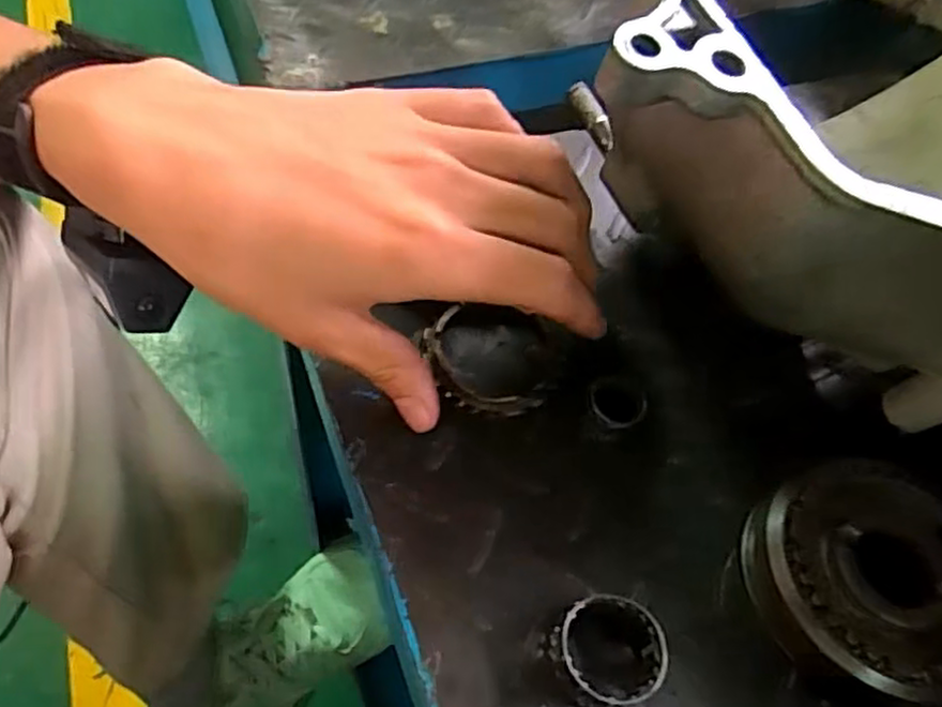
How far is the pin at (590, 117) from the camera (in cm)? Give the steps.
Edges: (573, 84), (613, 149)
Actual size ~ 3.2 cm
Size in pixels = sqrt((613 - 573)**2 + (149 - 84)**2) = 76 px
Focal length ~ 740 px
Depth = focal length * actual size / size in pixels = 740 * 3.2 / 76 = 31.2 cm
